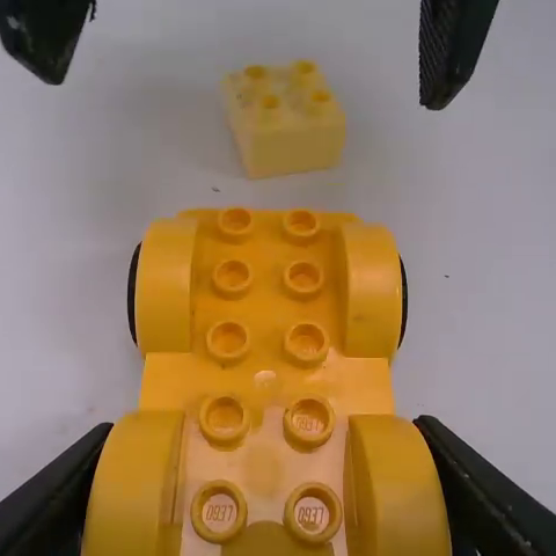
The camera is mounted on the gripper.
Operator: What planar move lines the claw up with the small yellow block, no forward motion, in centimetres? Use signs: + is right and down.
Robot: [0.7, -5.4]
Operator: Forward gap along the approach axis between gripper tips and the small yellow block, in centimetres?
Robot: 7.3
